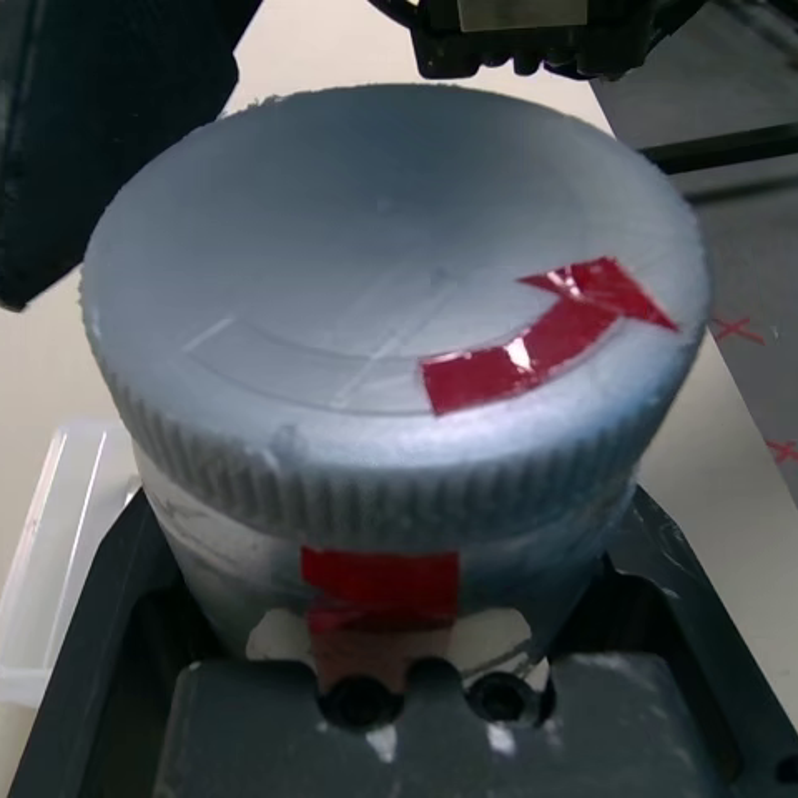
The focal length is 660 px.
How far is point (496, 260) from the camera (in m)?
0.061
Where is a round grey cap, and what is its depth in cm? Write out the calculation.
Location: (396, 316)
Edge pixels: (90, 340), (707, 295)
Size in the image = √((707 − 90)² + (340 − 295)²) = 619 px
Actual size ≈ 5.6 cm
Distance = focal length × actual size / size in the image = 660 × 5.6 / 619 = 6.0 cm
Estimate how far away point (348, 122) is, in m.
0.076
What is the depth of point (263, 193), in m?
0.069
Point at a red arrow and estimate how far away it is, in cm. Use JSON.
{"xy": [599, 295], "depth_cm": 5.8}
